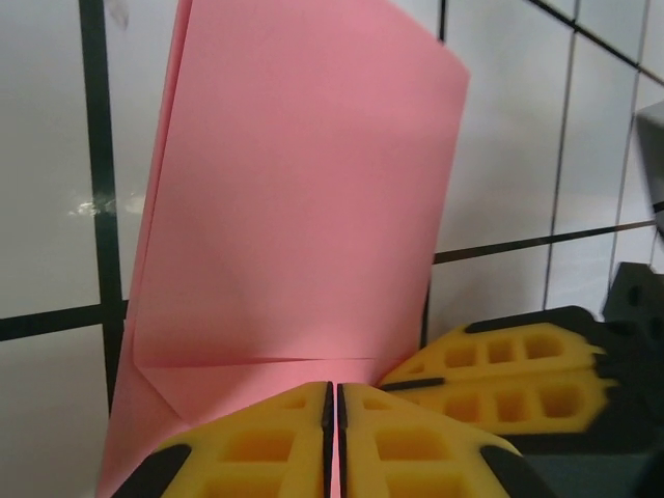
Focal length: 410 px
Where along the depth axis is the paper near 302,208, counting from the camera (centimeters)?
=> roughly 10.6 centimeters
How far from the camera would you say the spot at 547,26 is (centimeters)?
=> roughly 17.3 centimeters
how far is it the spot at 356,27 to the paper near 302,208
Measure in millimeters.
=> roughly 50 millimeters
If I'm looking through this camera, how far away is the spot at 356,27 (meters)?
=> roughly 0.108 meters
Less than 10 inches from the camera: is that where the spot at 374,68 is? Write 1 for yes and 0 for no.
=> 1
